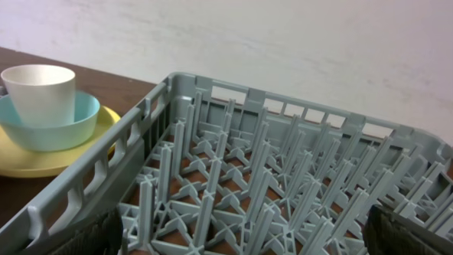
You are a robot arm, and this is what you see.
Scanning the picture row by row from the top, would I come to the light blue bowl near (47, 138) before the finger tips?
Yes.
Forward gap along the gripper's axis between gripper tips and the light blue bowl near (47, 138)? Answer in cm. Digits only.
20.1
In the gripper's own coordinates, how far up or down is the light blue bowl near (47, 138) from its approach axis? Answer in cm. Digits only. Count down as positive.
5.7
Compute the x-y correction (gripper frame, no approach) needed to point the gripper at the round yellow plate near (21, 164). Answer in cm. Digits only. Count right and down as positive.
(-26.3, 8.2)
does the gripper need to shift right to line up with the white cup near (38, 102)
No.
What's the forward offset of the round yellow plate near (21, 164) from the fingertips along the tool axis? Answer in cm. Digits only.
18.1
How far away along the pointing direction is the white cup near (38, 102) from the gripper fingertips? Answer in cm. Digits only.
22.2
